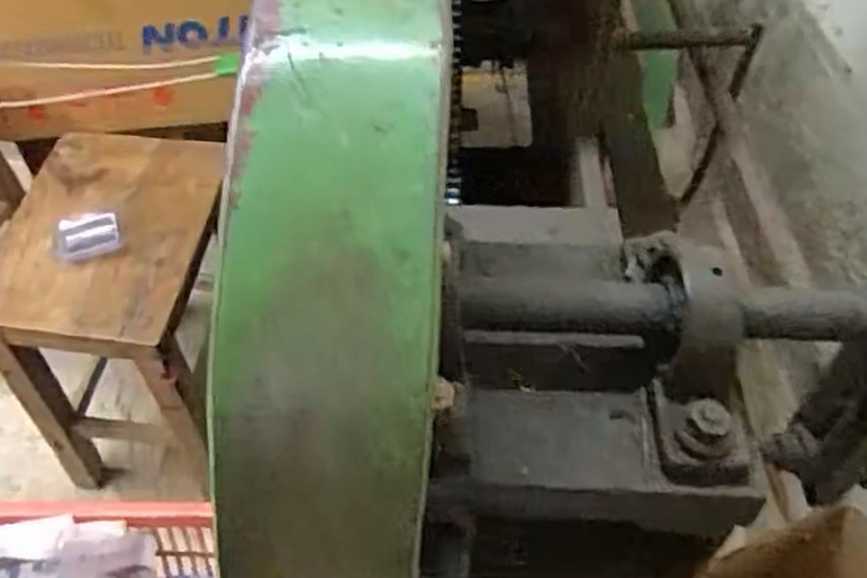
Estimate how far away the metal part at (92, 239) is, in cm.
101.0
